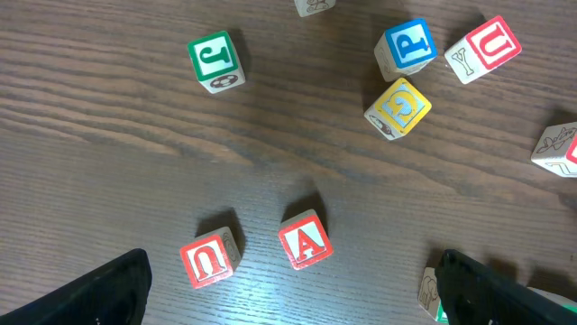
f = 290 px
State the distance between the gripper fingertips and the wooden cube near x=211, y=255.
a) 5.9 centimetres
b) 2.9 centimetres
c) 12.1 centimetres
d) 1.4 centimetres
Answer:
c)
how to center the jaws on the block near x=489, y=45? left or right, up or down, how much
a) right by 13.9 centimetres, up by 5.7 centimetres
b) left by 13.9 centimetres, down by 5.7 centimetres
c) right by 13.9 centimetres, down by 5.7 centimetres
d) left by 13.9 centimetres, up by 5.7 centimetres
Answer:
a)
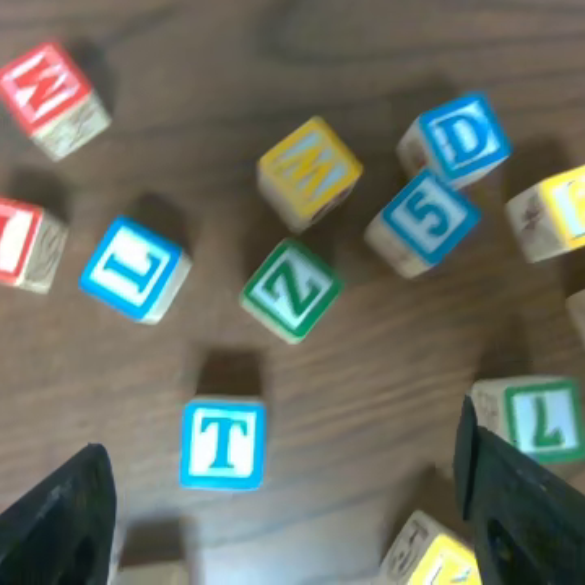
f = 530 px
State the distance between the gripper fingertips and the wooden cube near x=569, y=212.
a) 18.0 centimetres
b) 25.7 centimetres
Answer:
a)
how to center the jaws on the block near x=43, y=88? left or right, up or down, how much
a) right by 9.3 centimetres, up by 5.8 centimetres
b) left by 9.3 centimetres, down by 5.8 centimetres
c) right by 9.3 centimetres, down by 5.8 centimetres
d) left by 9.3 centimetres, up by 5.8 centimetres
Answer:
d)
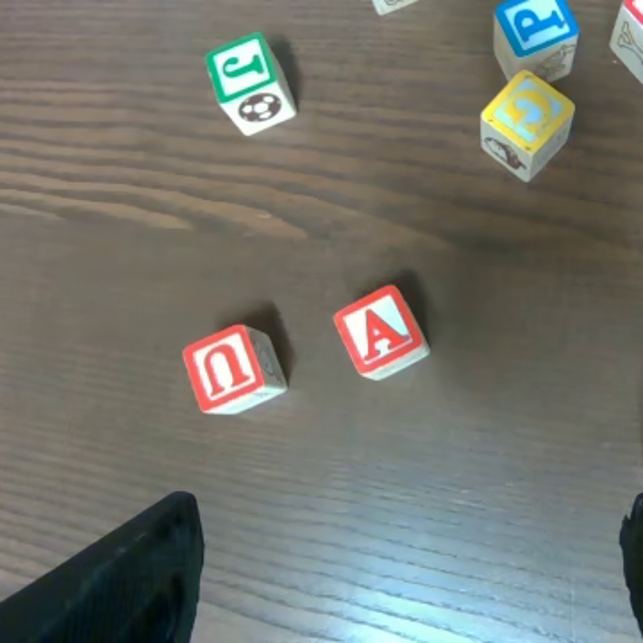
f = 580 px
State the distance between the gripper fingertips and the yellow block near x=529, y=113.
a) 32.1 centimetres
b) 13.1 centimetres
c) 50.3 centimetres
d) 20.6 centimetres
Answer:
d)
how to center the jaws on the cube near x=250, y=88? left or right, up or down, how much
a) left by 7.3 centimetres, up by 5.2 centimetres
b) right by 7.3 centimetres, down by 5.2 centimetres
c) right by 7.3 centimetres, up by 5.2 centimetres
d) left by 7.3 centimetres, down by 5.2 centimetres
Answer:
a)
